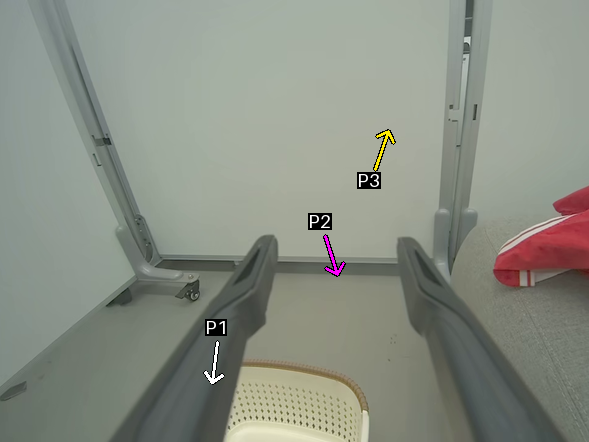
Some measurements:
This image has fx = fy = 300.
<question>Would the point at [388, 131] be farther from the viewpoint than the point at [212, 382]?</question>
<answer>Yes.</answer>
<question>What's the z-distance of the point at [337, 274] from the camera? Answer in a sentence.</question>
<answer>The scene depth at the point at [337, 274] is 965mm.</answer>
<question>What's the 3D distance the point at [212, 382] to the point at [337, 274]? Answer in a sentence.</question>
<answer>A straight line from the point at [212, 382] to the point at [337, 274] would be 926mm long.</answer>
